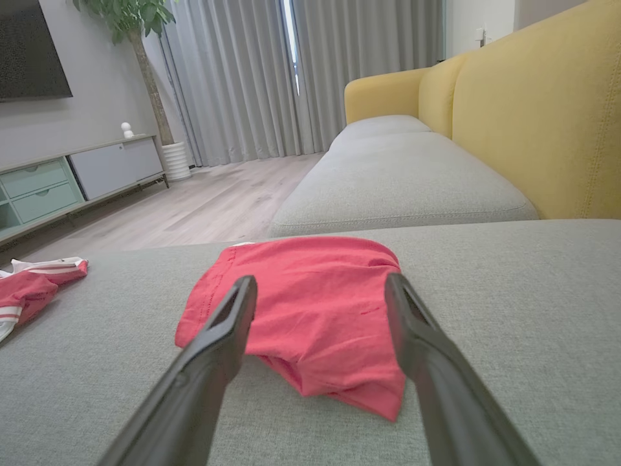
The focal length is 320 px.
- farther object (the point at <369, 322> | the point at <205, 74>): point at <205, 74>
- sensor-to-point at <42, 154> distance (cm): 233
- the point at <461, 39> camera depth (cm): 251
